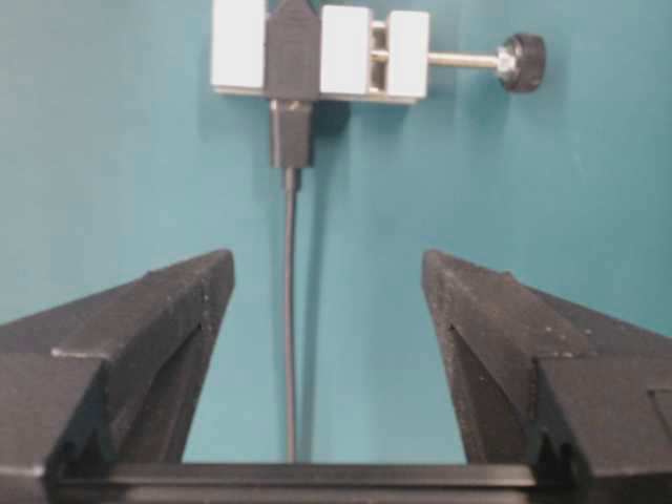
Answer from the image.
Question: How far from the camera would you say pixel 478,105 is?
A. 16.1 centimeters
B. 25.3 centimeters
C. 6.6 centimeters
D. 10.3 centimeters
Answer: B

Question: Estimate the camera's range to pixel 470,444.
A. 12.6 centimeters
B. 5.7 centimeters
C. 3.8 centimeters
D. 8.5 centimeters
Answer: A

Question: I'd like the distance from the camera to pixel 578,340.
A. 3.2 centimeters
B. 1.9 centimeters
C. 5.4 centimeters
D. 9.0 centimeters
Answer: D

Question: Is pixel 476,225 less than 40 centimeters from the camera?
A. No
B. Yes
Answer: B

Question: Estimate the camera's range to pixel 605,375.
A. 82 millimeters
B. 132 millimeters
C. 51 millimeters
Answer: A

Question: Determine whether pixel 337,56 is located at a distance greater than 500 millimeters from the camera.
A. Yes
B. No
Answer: B

